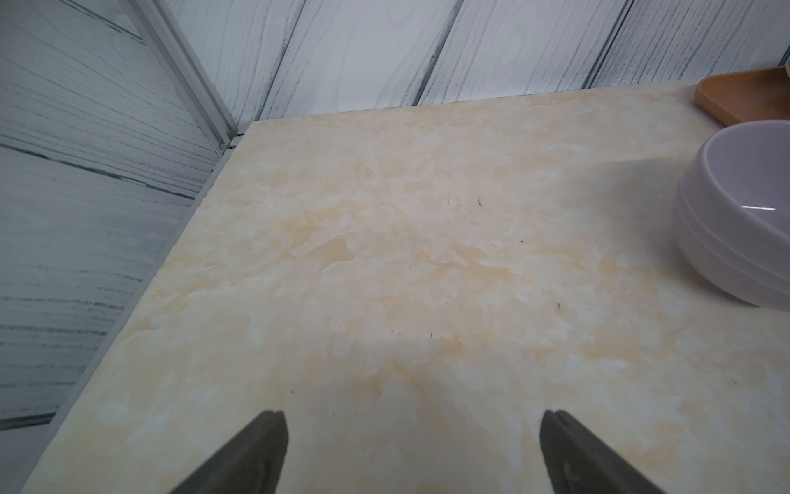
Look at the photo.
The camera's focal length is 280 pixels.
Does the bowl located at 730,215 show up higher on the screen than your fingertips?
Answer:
yes
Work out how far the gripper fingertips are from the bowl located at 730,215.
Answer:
18.3cm
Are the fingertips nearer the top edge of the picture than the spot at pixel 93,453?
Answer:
yes
